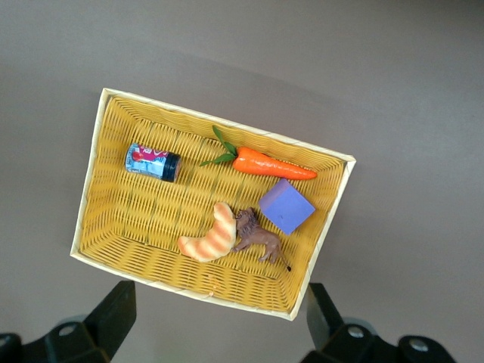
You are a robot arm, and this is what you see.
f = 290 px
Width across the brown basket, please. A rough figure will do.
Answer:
38 cm
